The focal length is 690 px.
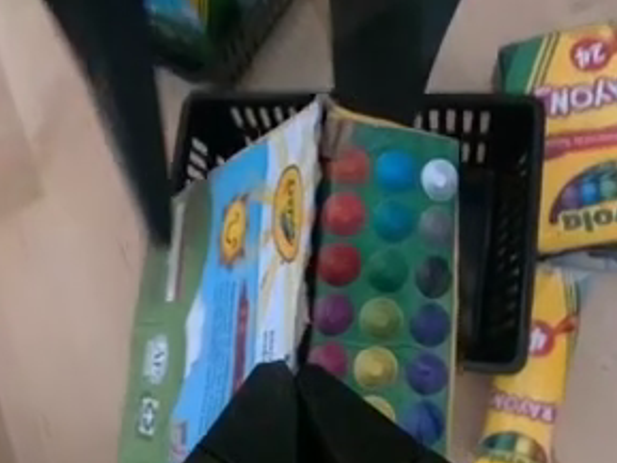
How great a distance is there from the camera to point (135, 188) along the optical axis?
15.0 centimetres

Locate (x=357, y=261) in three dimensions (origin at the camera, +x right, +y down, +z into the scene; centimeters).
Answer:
(0.8, 0.5, 11.7)

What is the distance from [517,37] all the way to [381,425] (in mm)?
314

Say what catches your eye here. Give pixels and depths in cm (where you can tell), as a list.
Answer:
- open yellow-green crayon box (342, 254): 11.7 cm
- black mesh tray (504, 210)

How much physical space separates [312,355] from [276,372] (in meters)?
0.012

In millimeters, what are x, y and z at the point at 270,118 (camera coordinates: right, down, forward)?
(-19, -53, 329)

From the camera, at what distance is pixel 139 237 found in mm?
370

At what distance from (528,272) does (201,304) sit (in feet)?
0.535

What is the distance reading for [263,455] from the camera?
0.072 m

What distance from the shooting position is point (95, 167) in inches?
15.24

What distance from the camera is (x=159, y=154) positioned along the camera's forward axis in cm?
14.8

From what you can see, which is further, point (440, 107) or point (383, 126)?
point (440, 107)

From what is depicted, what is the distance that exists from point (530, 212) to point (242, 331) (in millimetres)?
183

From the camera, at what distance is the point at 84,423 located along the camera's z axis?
0.351 m

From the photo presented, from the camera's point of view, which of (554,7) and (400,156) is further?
(554,7)

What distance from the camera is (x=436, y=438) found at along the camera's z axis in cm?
11.4

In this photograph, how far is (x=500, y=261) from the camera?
0.310 m

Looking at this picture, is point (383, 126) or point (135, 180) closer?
point (383, 126)
